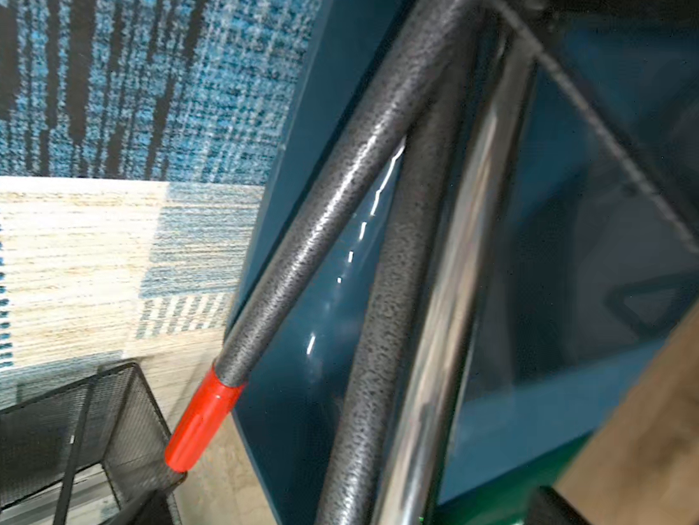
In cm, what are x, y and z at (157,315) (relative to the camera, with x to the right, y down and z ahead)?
(-17.3, 4.5, 38.4)

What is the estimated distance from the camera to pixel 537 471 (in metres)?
0.148

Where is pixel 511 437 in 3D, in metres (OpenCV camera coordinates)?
(0.081, 0.082, 0.215)

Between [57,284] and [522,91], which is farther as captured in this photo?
[57,284]

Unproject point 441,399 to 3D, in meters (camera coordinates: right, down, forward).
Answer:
(0.034, 0.048, 0.159)

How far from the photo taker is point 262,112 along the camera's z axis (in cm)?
25.6

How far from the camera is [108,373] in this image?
411 mm

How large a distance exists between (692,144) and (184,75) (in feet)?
0.713

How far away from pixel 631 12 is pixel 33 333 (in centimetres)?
40.5

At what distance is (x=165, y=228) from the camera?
300 millimetres

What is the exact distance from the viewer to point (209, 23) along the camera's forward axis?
0.202 meters

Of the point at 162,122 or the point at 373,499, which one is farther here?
the point at 162,122

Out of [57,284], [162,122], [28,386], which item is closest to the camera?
[162,122]

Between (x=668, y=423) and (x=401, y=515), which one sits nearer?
(x=668, y=423)

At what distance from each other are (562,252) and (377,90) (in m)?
0.101

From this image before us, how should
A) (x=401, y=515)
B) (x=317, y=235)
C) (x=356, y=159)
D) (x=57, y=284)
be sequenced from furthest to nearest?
(x=57, y=284) → (x=317, y=235) → (x=356, y=159) → (x=401, y=515)

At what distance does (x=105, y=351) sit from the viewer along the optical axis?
0.398 m

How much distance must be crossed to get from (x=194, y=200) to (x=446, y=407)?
21.2cm

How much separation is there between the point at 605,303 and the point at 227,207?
0.240 metres

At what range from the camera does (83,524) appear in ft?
2.207

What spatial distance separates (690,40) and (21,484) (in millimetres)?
713

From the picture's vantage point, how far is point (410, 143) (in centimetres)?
17.8

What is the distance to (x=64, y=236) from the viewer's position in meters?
0.267
